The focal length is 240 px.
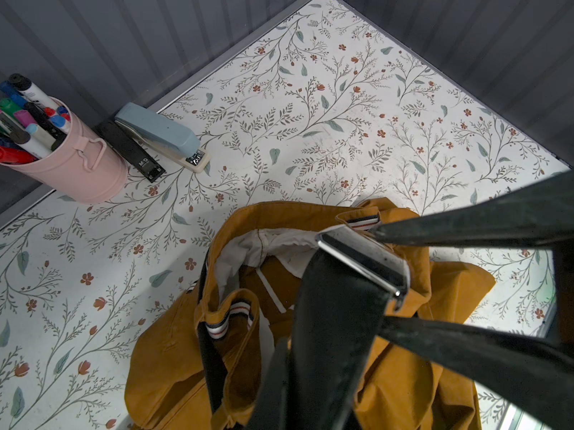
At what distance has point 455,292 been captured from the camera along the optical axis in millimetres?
306

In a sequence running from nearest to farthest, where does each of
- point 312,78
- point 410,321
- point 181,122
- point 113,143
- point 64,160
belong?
1. point 410,321
2. point 64,160
3. point 113,143
4. point 181,122
5. point 312,78

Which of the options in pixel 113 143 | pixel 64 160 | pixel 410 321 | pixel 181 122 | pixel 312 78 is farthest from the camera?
pixel 312 78

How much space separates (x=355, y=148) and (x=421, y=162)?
0.126 meters

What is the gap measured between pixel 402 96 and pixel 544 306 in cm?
42.7

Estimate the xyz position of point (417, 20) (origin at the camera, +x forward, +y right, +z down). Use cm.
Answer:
(52.3, 29.6, -41.1)

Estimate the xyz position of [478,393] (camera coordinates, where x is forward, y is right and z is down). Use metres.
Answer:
(0.326, 0.275, 0.240)

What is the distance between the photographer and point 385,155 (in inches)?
17.34

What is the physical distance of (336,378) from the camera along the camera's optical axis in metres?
0.067

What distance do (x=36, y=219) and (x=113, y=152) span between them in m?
0.151

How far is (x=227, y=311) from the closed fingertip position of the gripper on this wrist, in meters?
0.153

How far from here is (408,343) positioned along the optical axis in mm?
80

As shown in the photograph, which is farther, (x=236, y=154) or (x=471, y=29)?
(x=471, y=29)

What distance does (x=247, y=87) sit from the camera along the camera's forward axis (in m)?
0.480

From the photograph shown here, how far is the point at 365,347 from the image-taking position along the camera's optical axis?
6.8 centimetres

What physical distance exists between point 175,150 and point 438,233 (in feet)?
1.255

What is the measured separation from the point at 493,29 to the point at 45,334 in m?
0.878

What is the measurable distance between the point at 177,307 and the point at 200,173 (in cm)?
21.7

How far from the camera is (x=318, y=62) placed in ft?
1.653

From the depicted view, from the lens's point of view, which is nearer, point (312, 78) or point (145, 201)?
point (145, 201)

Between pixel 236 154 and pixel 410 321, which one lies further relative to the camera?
pixel 236 154

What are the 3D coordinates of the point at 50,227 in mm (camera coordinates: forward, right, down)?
(389, -355, 17)

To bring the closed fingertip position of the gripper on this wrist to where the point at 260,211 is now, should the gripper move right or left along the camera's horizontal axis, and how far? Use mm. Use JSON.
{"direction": "left", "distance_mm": 41}

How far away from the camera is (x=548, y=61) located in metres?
0.414

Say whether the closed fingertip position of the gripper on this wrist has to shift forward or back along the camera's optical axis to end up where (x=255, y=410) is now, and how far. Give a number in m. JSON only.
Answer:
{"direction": "back", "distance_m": 0.031}

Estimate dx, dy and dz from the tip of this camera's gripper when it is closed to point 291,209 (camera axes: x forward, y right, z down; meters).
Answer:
(0.247, 0.001, -0.058)

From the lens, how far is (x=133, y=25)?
368 mm
